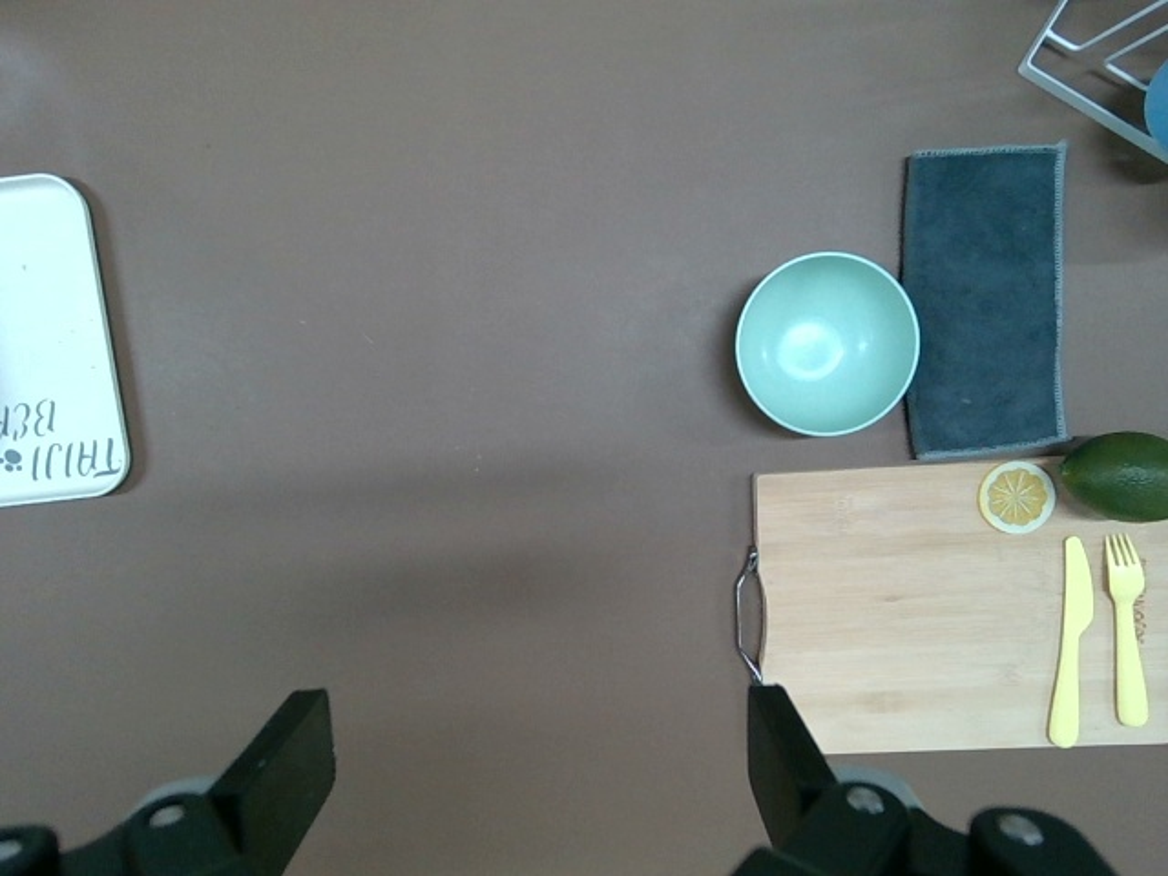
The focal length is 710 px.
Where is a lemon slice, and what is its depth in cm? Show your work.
Pixel: (1015, 493)
Endpoints: (979, 497), (1053, 497)
Span in the image = 1053 - 979 = 74 px
Actual span ≈ 5.9 cm
Depth = focal length × actual span / span in the image = 710 × 5.9 / 74 = 56.6 cm
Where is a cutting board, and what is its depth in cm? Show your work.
Pixel: (915, 619)
Endpoints: (959, 464), (967, 749)
Span in the image = √((967 - 959)² + (749 - 464)²) = 285 px
Actual span ≈ 23.6 cm
Depth = focal length × actual span / span in the image = 710 × 23.6 / 285 = 58.8 cm
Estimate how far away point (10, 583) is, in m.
0.607
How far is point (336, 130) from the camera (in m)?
0.566
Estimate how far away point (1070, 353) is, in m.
0.560
